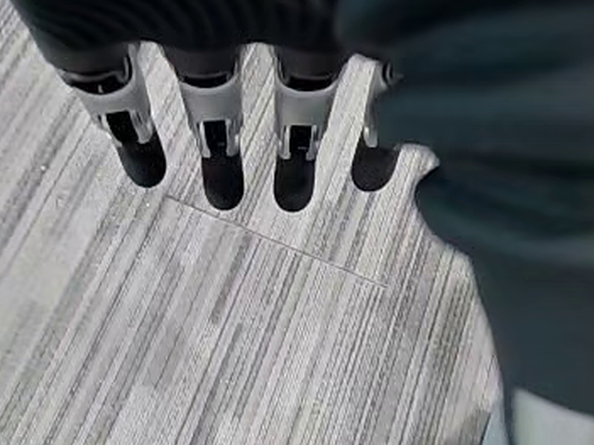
From the camera, how far is point [212, 273]? -> 58.6 centimetres
Is point [400, 400] at a shallower depth than point [312, 122]? Yes or no? -> No
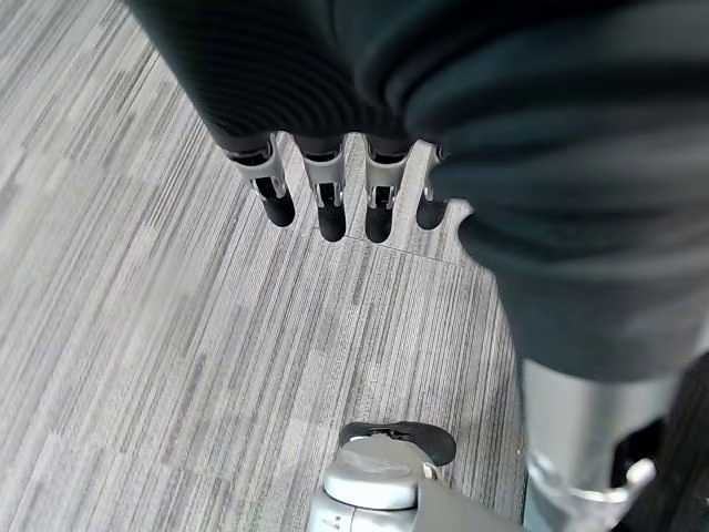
From the camera, how far is point [131, 265]? -> 58.6 centimetres
Is point [267, 87] at a shallower depth than point [39, 325]? Yes or no? -> Yes
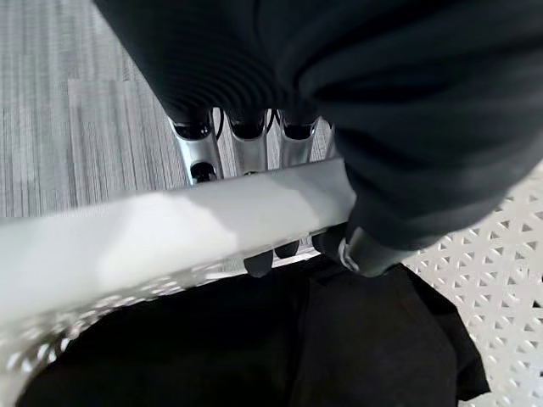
From the camera, how far is point [30, 121]? -> 49.5 centimetres
Is point [399, 125] at a shallower depth than point [37, 119]? Yes or no? -> Yes
